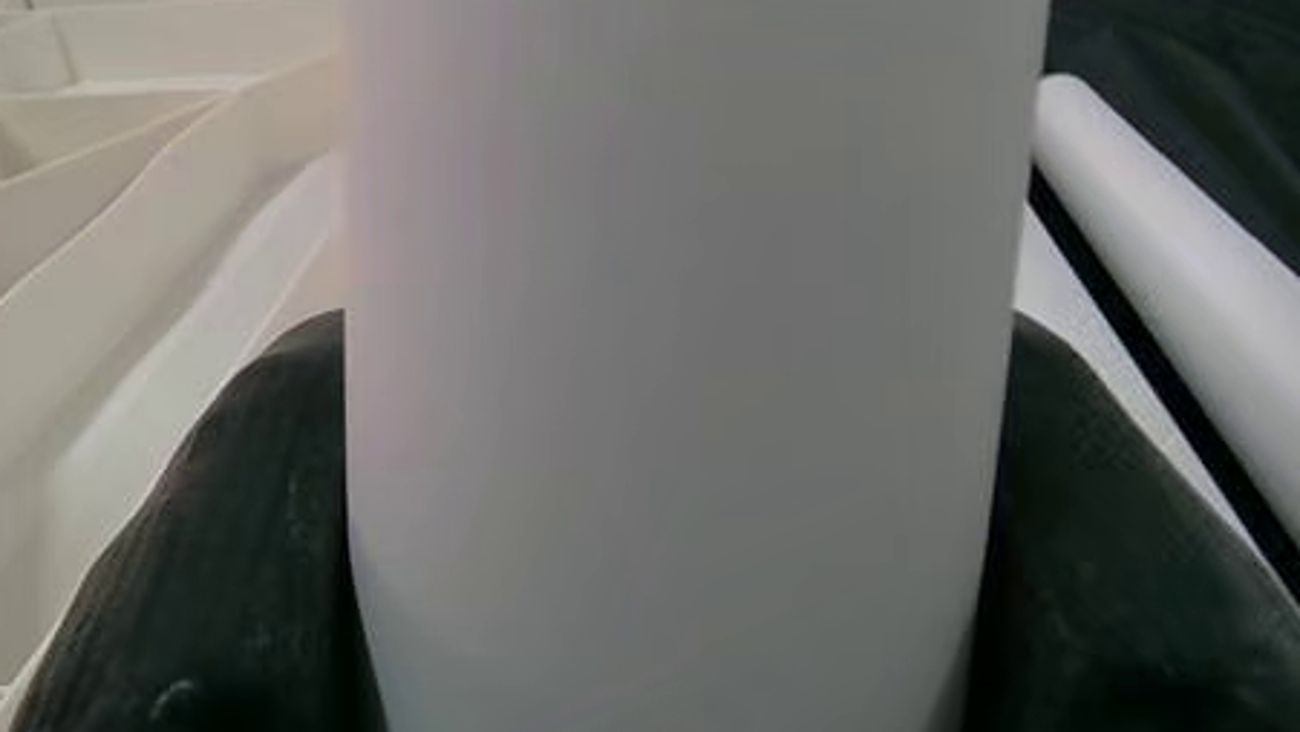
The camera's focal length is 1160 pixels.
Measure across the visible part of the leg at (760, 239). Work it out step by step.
Physical span ≈ 3.4 cm
Endpoints: (353, 239), (1018, 239)
Span in pixels = 1018 - 353 = 665 px
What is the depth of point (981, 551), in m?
0.062
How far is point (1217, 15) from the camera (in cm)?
47.4
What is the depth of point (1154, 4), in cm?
48.5
